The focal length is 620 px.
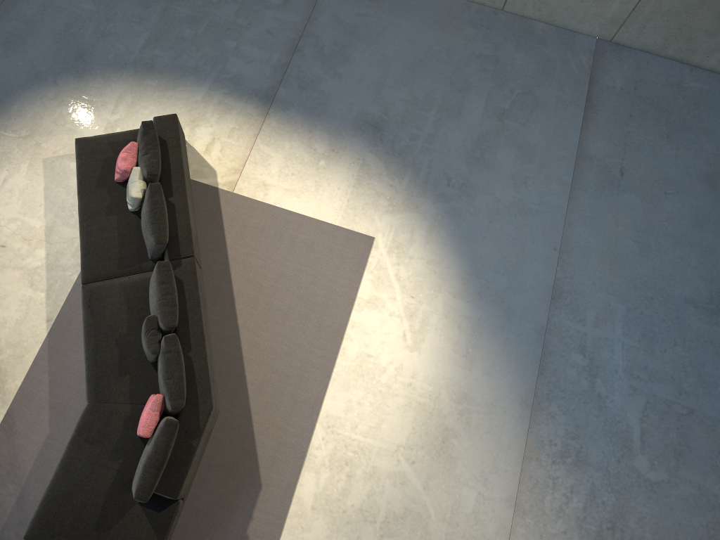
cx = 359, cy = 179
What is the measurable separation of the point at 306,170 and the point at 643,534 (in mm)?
4632

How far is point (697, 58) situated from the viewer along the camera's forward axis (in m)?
7.54

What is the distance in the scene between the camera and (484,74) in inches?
291

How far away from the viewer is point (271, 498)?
5344 mm

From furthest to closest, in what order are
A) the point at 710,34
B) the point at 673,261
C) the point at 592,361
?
the point at 710,34 > the point at 673,261 > the point at 592,361

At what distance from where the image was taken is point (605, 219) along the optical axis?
22.0 feet

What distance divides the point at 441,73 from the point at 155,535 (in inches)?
213

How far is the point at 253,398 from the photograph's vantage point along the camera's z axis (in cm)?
567

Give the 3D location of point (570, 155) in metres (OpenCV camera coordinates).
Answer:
(2.39, -0.28, 7.01)

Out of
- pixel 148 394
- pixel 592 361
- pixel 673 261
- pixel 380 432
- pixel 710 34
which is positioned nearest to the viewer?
pixel 148 394

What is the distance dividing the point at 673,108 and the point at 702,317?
2.51 metres

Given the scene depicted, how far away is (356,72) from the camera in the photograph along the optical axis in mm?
7258

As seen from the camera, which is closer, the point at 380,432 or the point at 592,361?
the point at 380,432

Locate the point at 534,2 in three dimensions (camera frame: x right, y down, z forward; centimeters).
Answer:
(213, -217, 753)

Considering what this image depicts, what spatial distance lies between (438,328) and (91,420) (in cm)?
320

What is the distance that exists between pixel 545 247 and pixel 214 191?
3541 mm

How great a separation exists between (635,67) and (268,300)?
206 inches

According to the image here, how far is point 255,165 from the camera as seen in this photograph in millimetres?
6665

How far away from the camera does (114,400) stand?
5.19 meters

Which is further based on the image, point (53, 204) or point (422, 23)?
point (422, 23)

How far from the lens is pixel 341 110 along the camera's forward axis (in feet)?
23.1

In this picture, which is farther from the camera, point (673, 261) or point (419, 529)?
point (673, 261)

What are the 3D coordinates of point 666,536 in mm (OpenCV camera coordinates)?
(2706, 3154, 5452)
